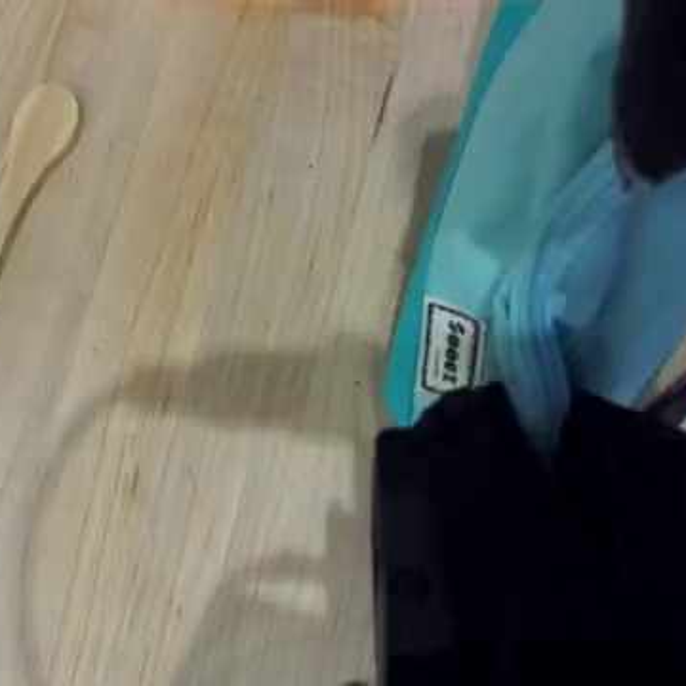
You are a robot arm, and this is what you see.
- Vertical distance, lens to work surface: 26.3 centimetres.
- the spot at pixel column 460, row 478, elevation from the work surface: 14.0 centimetres.
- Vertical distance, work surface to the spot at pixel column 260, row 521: 0.0 centimetres.
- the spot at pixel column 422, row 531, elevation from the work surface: 15.2 centimetres.
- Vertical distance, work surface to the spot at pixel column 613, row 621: 16.8 centimetres.
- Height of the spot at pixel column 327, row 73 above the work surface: 0.0 centimetres.
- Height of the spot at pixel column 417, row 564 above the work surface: 15.9 centimetres.
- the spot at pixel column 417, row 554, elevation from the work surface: 15.7 centimetres.
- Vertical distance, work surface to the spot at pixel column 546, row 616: 16.9 centimetres.
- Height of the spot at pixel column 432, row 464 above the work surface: 13.7 centimetres.
